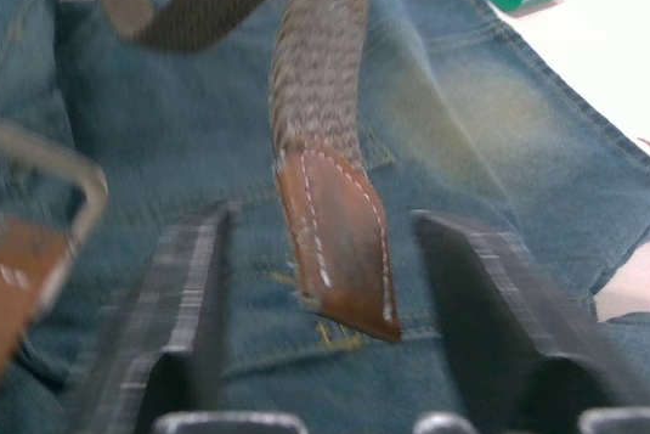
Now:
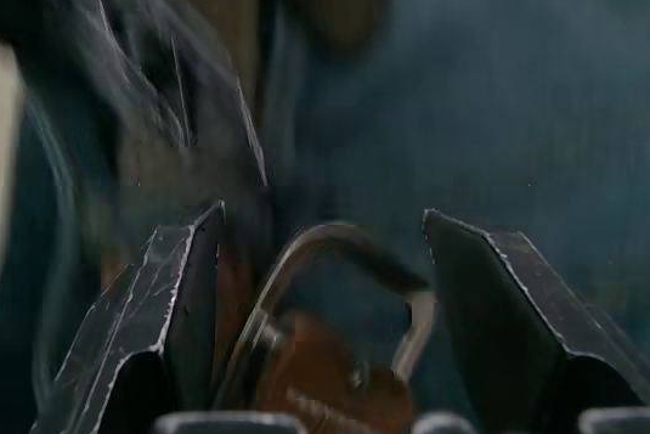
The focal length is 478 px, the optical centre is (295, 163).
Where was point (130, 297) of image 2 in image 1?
on the gripper
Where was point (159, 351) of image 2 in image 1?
on the gripper
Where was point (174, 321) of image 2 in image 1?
on the gripper
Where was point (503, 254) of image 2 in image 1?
on the gripper
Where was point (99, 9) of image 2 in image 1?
out of view
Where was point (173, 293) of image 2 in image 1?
on the gripper
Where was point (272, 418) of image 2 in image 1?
on the gripper
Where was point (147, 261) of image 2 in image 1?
on the gripper
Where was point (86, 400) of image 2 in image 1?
on the gripper
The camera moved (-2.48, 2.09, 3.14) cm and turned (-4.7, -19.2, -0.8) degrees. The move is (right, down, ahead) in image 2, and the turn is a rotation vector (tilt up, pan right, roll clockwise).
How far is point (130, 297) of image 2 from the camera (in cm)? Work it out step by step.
In image 1: it moves with the camera, so can't triangulate
Estimated depth ≈ 6.2 cm
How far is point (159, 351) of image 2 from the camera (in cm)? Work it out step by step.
In image 1: it moves with the camera, so can't triangulate
Estimated depth ≈ 5.6 cm
